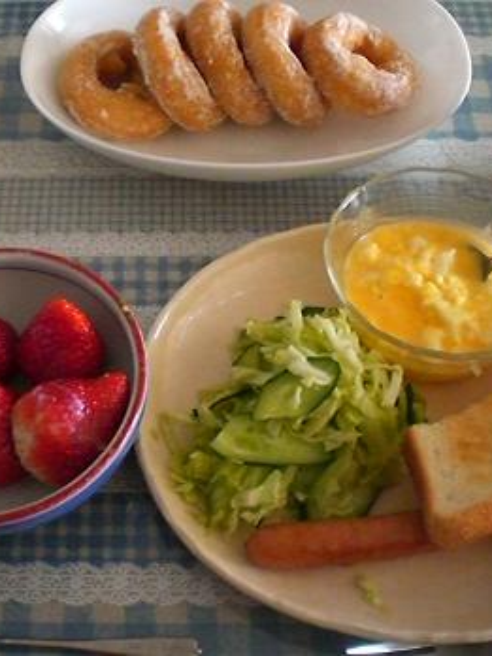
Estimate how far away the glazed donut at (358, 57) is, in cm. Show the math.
Edge pixels: (303, 63), (412, 63)
Actual span ≈ 6.1 cm
Apparent span = 412 - 303 = 109 px
Focal length ≈ 960 px
Depth = focal length × actual span / apparent span = 960 × 6.1 / 109 = 53.7 cm
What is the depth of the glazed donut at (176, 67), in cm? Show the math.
Edge pixels: (149, 11), (206, 131)
Actual span ≈ 7.3 cm
Apparent span = √((206 - 149)² + (131 - 11)²) = 133 px
Depth = focal length × actual span / apparent span = 960 × 7.3 / 133 = 52.7 cm
